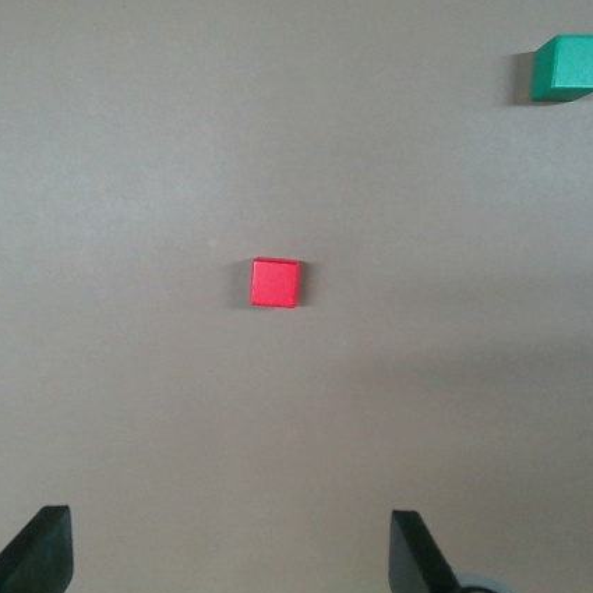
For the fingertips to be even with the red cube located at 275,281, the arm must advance 0.436 m.
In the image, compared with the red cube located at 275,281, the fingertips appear lower.
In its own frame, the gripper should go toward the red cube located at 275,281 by 0.021 m right and 0.088 m up.
